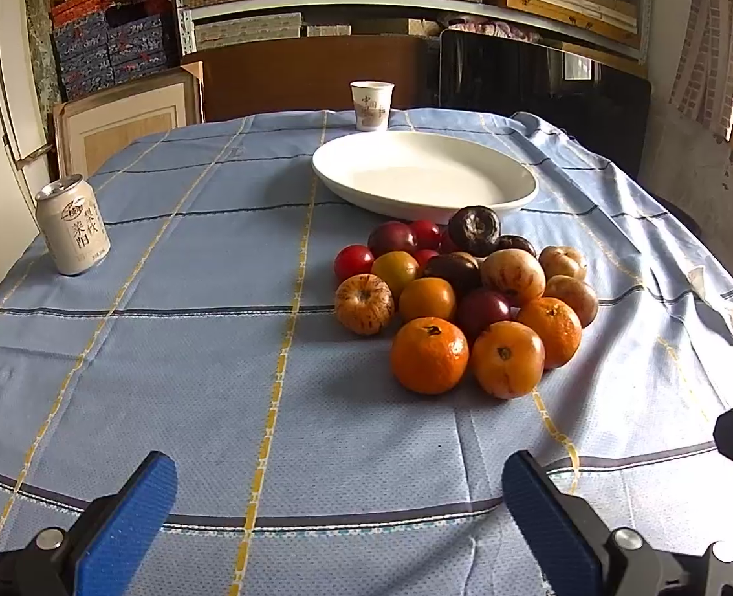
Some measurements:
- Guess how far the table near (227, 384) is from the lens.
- Close to 8.9 inches.
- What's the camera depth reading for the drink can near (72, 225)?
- It's 11.5 inches away.
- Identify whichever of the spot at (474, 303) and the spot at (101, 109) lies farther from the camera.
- The farther one is the spot at (101, 109).
